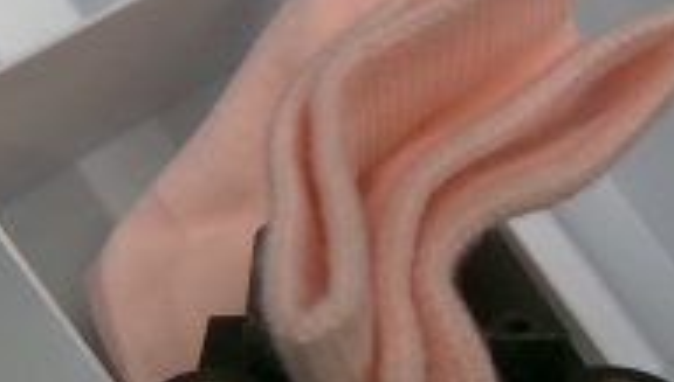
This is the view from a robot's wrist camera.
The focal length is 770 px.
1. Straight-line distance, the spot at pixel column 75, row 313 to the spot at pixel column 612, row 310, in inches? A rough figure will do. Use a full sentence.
The actual distance between the spot at pixel column 75, row 313 and the spot at pixel column 612, row 310 is close to 4 inches.
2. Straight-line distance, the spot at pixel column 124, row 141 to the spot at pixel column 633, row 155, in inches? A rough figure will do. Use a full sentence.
The actual distance between the spot at pixel column 124, row 141 and the spot at pixel column 633, row 155 is close to 4 inches.
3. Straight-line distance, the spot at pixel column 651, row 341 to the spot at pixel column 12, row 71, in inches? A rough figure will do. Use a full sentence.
The actual distance between the spot at pixel column 651, row 341 and the spot at pixel column 12, row 71 is close to 6 inches.
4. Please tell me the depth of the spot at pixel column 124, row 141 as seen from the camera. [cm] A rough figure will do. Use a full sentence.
The estimated depth of the spot at pixel column 124, row 141 from the camera is 15 centimeters.
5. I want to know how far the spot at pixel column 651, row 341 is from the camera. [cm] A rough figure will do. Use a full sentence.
The camera is separated from the spot at pixel column 651, row 341 by 17 centimeters.
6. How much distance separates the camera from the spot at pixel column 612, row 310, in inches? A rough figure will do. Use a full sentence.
Looking through the camera, the spot at pixel column 612, row 310 is about 7 inches away.
